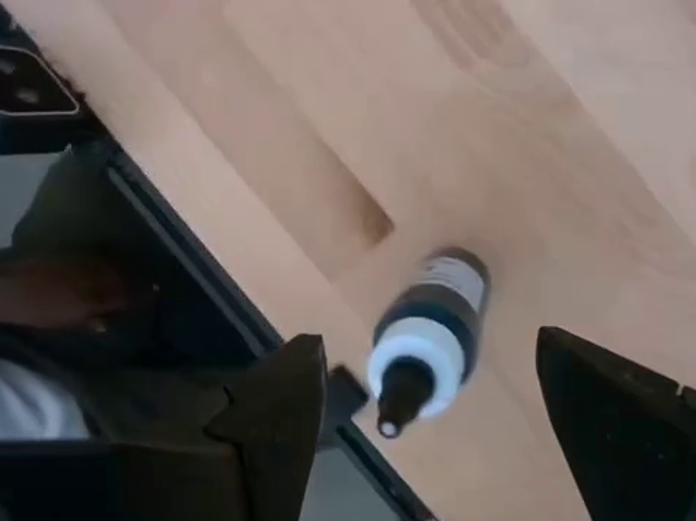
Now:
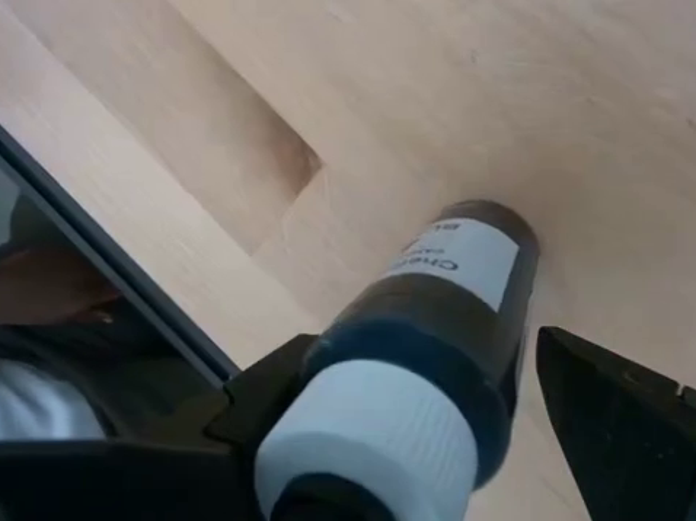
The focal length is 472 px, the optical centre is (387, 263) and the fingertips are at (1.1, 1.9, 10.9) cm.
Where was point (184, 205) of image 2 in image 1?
[283, 246]
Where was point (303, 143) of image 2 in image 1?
[383, 215]
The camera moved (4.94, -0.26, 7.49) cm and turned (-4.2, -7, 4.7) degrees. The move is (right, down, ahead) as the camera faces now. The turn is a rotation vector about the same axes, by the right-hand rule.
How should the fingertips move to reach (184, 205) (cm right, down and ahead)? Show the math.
Match in image 1: (283, 246)
Lens distortion: small
With the camera's turn undone = (283, 246) rotated by (4.2, 7, -4.7) degrees = (339, 218)
Disparity in x = 339 − 184 = 155 px
Pixels from centre = 339 − 387 = -48 px
Depth = (focal length × move right − pixels from centre × move ahead) ÷ disparity = (472 × 4.94 − (-48) × 7.49) ÷ 155 = (2331.68 − (-359.52)) ÷ 155 = 2691.2 ÷ 155 = 17.4 cm
Right of the camera = (x − centre x) × depth ÷ focal length = (184 − 387) × 17.4 ÷ 472 = -7.5 cm
Down from the camera = (y − centre y) × depth ÷ focal length = (205 − 263) × 17.4 ÷ 472 = -2.1 cm
Offset = (right, down, depth) − fingertips = (-7.5, -2.1, 17.4) − (1.1, 1.9, 10.9) = (-8.6, -4.0, 6.5) cm
Between the fingers? no
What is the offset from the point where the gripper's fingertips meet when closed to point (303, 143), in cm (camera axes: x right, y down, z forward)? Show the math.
Match in image 1: (383, 215)
Lens distortion: small
With the camera's turn undone = (383, 215) rotated by (4.2, 7, -4.7) degrees = (436, 177)
Disparity in x = 436 − 303 = 133 px
Pixels from centre = 436 − 387 = 49 px
Depth = (focal length × move right − pixels from centre × move ahead) ÷ disparity = (472 × 4.94 − 49 × 7.49) ÷ 133 = (2331.68 − 367.01) ÷ 133 = 1964.67 ÷ 133 = 14.8 cm
Right of the camera = (x − centre x) × depth ÷ focal length = (303 − 387) × 14.8 ÷ 472 = -2.6 cm
Down from the camera = (y − centre y) × depth ÷ focal length = (143 − 263) × 14.8 ÷ 472 = -3.8 cm
Offset = (right, down, depth) − fingertips = (-2.6, -3.8, 14.8) − (1.1, 1.9, 10.9) = (-3.7, -5.7, 3.9) cm
Between the fingers? no
